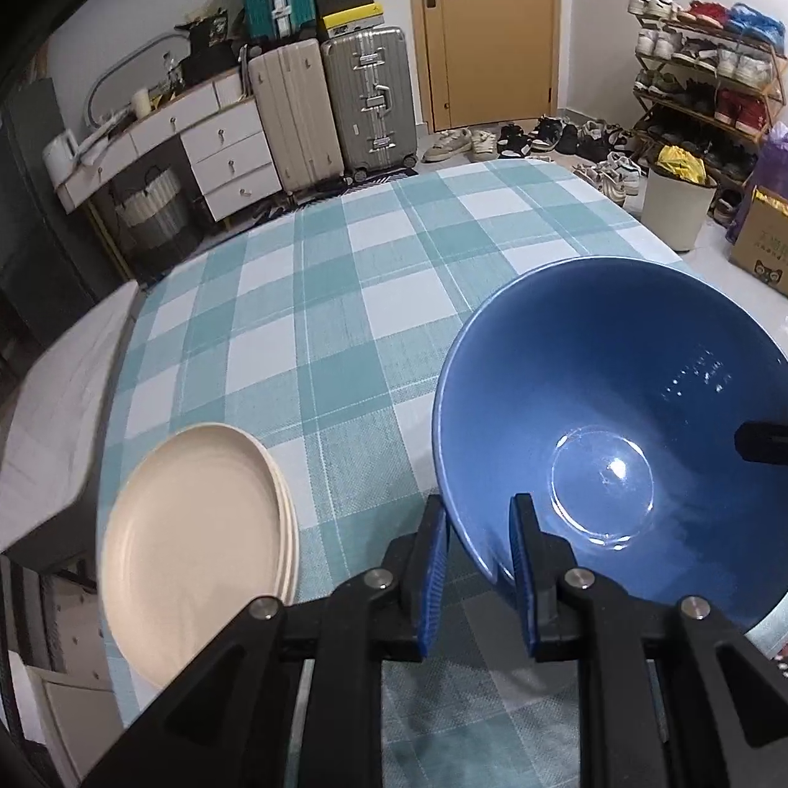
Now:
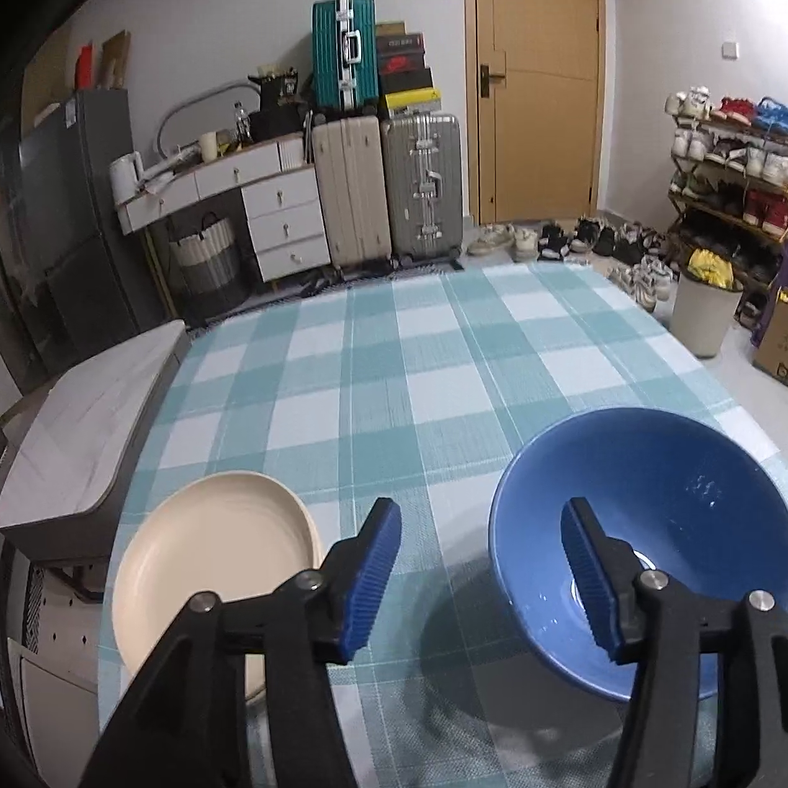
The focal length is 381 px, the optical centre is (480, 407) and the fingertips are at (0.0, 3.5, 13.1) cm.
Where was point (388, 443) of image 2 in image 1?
[348, 366]
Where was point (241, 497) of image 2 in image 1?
[206, 452]
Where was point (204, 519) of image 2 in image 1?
[175, 483]
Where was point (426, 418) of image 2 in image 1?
[386, 332]
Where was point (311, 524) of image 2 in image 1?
[273, 468]
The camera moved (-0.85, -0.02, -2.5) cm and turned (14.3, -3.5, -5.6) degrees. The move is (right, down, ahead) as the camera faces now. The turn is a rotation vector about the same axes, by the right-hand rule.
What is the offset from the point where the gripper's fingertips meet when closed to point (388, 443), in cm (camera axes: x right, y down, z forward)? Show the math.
Same point in image 1: (348, 366)
Lens distortion: too large to triangulate
Depth by eye ≈ 33.6 cm
Right of the camera ≈ -8.3 cm
Down from the camera ≈ 3.3 cm
Offset = (right, down, depth) - fingertips = (-8.3, 3.3, 33.6) - (0.0, 3.5, 13.1) = (-8.3, -0.2, 20.5) cm
Between the fingers? no
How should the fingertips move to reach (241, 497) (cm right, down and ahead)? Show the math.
Same point in image 1: (206, 452)
Lens distortion: too large to triangulate
Depth by eye ≈ 26.3 cm
Right of the camera ≈ -19.7 cm
Down from the camera ≈ 7.4 cm
Offset = (right, down, depth) - fingertips = (-19.7, 7.4, 26.3) - (0.0, 3.5, 13.1) = (-19.7, 3.9, 13.2) cm
Between the fingers? no
